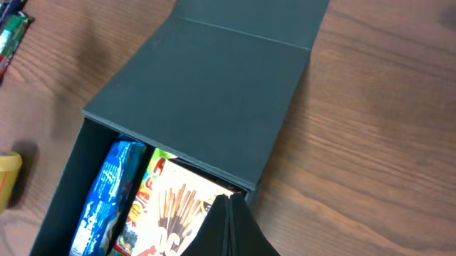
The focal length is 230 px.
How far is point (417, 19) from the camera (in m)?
0.253
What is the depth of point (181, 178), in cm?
20.7
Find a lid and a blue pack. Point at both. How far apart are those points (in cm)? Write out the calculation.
Lid: at (197, 96), depth ≈ 24.9 cm
Blue pack: at (111, 185), depth ≈ 27.2 cm
Gap across the image ≈ 14.6 cm
Depth gap = 27.2 - 24.9 = 2.3 cm
Straight-line distance = √(gap across the image² + depth gap²) = √(14.6² + 2.3²) = 14.8 cm
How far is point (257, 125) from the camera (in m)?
0.226
